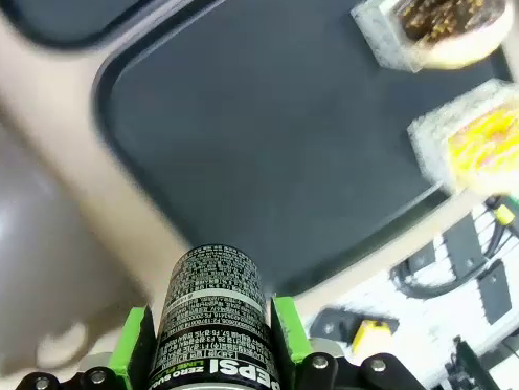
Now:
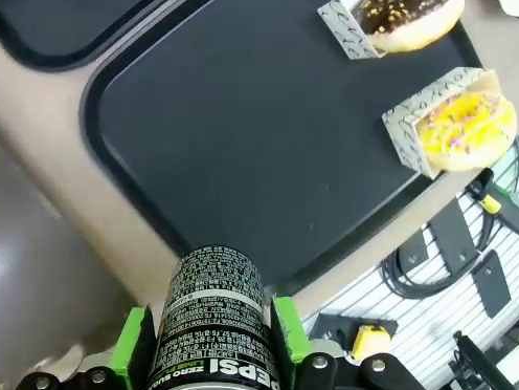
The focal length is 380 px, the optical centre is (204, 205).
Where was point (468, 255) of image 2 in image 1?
[475, 261]
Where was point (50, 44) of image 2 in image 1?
[60, 20]
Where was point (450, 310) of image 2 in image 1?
[452, 313]
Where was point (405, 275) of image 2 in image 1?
[412, 275]
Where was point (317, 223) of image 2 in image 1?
[330, 227]
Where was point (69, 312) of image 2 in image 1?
[69, 296]
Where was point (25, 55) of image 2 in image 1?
[33, 34]
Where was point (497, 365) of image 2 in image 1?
[490, 371]
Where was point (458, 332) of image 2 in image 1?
[458, 337]
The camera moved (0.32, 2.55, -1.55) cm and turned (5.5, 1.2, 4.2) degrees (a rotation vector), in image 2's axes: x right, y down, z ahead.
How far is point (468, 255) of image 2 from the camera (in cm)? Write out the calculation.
Same point in image 1: (475, 261)
Lens distortion: too large to triangulate
Estimated depth ≈ 52.4 cm
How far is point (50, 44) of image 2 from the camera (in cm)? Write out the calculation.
Same point in image 1: (60, 20)
Lens distortion: too large to triangulate
Estimated depth ≈ 27.7 cm
